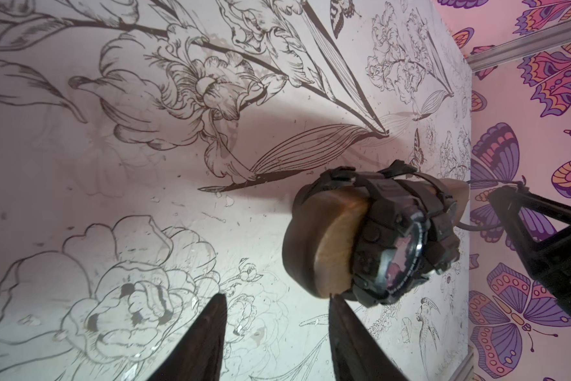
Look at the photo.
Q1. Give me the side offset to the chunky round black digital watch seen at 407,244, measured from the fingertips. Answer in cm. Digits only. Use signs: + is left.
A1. -6.5

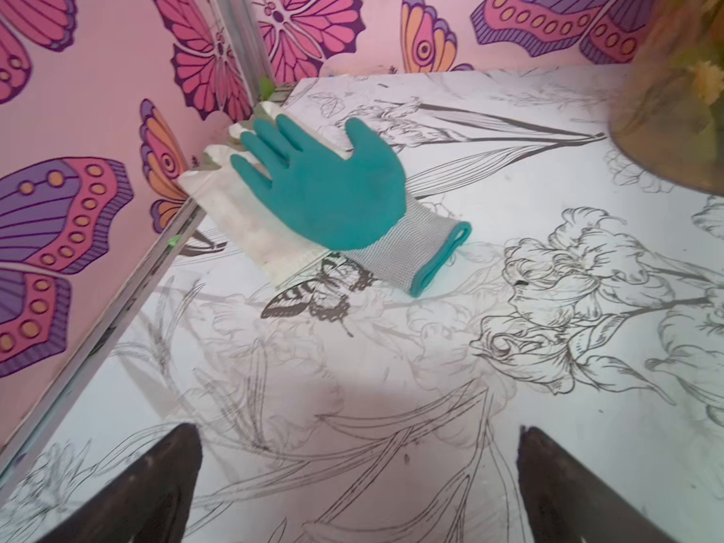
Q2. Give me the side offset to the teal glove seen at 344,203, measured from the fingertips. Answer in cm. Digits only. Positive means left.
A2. +1.2

